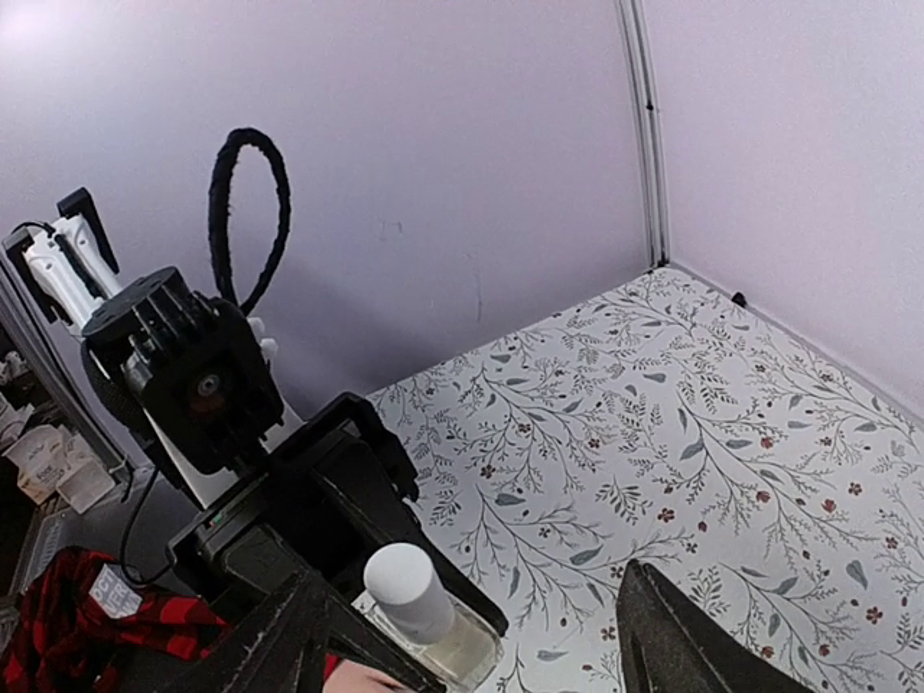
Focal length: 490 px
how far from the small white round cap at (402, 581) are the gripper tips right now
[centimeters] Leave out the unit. 1.5
